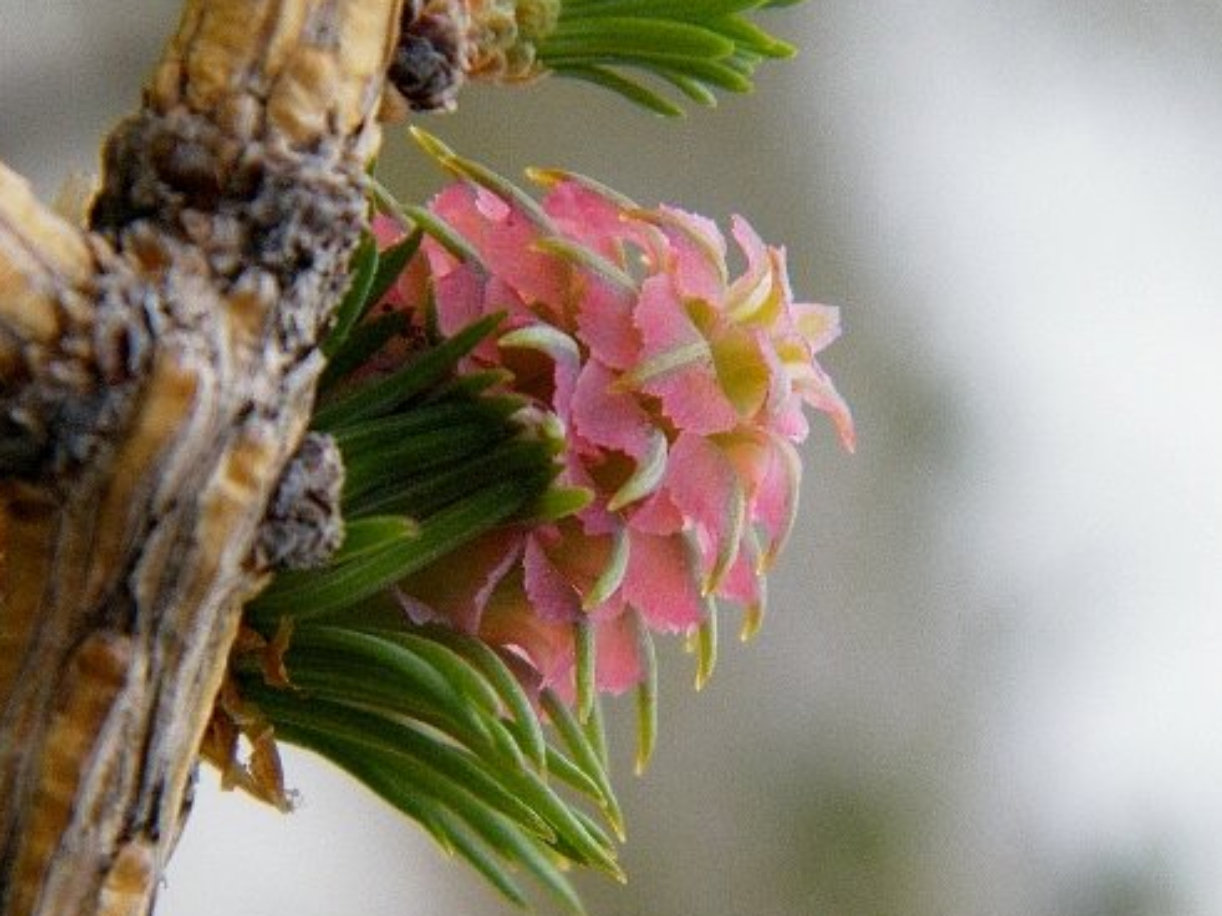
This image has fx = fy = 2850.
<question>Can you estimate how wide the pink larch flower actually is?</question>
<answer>12mm</answer>
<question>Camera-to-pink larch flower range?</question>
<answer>67mm</answer>
